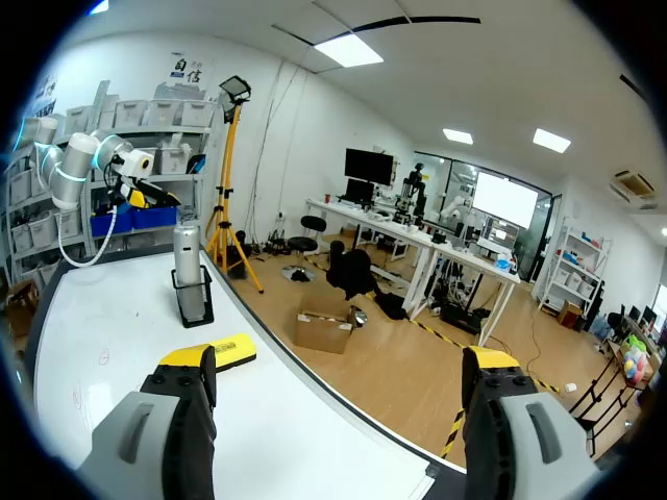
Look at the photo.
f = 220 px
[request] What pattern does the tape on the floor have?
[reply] The floor tape has black and yellow diagonal stripes.
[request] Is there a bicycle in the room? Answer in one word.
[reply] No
[request] How far does the spot at (x=186, y=253) lie from the point of view of this shot?
[reply] About 12.5 in.
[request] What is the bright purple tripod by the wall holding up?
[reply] The tripod is yellow-orange, not purple, and it holds up a work light.
[request] camera to the spot at pixel (x=336, y=436) distance pls
[reply] About 8.9 in.
